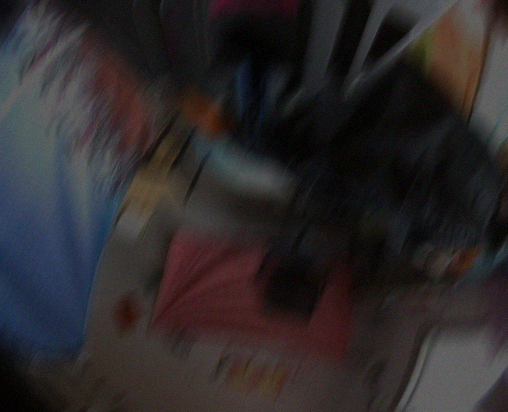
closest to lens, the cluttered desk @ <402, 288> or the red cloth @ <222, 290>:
The cluttered desk
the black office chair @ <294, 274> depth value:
153 cm
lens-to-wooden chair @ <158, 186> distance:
105 cm
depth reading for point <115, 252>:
177 cm
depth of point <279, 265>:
166 cm
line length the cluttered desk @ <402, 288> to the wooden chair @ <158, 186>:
154 cm
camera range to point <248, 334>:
142 cm
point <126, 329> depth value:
138 cm
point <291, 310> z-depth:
141 cm
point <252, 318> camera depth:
149 cm
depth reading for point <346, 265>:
160 cm
